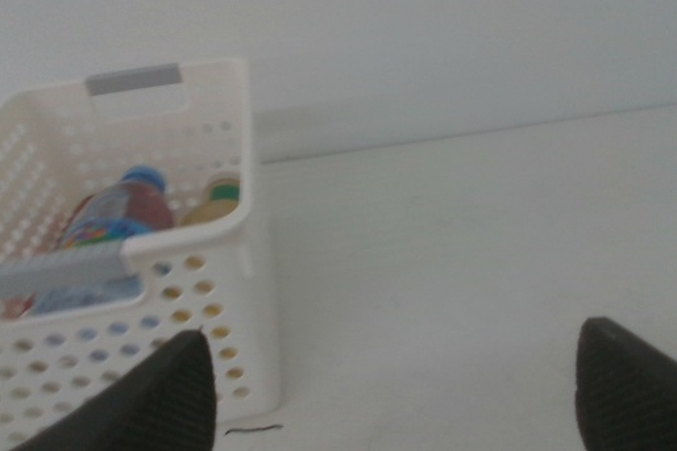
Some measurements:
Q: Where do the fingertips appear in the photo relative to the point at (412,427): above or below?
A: above
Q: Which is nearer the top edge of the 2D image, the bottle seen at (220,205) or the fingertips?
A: the bottle seen at (220,205)
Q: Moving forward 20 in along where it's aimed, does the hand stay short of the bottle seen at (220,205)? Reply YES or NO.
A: NO
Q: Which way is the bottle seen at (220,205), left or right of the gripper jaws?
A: left
